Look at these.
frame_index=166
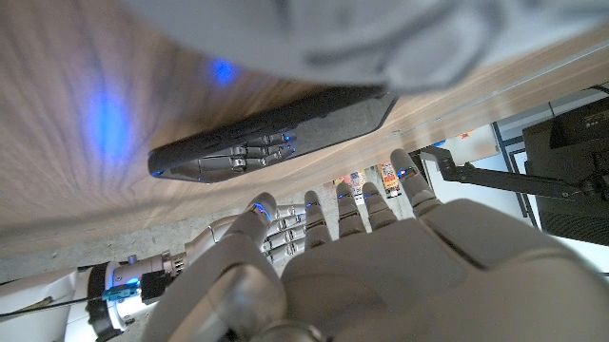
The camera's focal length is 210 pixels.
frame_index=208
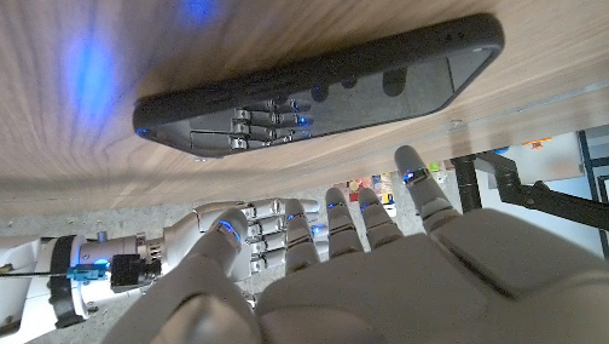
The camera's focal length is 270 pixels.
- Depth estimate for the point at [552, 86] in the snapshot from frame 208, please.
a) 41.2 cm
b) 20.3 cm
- b
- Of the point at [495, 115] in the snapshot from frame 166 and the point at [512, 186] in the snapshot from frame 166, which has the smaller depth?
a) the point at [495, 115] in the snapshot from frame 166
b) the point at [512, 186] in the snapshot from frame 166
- a
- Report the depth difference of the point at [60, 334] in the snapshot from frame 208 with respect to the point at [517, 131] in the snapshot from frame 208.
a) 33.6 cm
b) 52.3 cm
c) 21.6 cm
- c
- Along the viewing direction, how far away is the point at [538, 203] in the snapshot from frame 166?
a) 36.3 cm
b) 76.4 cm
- b
